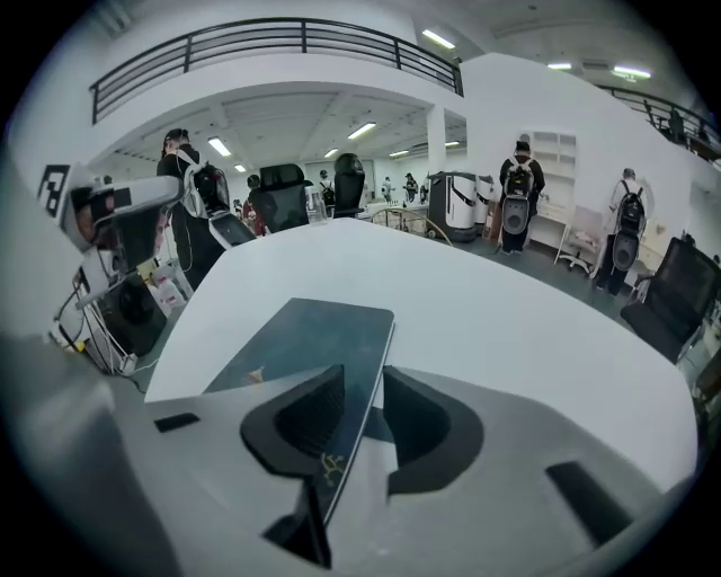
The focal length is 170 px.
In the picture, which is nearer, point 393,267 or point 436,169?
point 393,267

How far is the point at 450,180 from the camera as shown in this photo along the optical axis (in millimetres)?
2182

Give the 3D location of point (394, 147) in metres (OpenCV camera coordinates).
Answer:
(1.255, -5.093, 5.341)

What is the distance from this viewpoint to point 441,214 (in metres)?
2.527

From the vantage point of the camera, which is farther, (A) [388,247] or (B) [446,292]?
(A) [388,247]

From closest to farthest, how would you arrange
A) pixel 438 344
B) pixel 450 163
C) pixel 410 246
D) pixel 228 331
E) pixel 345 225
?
1. pixel 438 344
2. pixel 228 331
3. pixel 410 246
4. pixel 345 225
5. pixel 450 163

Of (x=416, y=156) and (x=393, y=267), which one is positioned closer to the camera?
(x=393, y=267)

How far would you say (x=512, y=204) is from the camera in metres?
1.592

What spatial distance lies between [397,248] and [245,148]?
557.5cm

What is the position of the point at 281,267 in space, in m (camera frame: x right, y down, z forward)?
(-0.190, -0.034, 0.377)

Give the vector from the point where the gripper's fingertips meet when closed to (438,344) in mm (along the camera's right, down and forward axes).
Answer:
(88, 12, 56)

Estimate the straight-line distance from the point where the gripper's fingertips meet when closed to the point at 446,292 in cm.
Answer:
18.7

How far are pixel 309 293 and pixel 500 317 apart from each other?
280 mm

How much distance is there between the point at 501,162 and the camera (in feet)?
7.036

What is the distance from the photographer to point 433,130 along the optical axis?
92.87 inches

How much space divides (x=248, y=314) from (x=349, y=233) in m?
0.405

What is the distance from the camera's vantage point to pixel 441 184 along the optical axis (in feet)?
7.553

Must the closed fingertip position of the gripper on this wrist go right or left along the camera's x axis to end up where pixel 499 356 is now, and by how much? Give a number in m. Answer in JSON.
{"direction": "right", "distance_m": 0.146}

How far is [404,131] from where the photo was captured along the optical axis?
4124 millimetres

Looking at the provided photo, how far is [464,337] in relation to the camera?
0.538 feet

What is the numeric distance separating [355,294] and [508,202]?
8.251 ft

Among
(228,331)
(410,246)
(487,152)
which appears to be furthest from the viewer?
(487,152)

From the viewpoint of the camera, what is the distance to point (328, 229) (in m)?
0.642

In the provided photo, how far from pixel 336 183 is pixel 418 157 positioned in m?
6.378

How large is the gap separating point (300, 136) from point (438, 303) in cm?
563.6

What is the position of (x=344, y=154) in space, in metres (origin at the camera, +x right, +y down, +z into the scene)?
(-0.140, -1.025, 1.176)
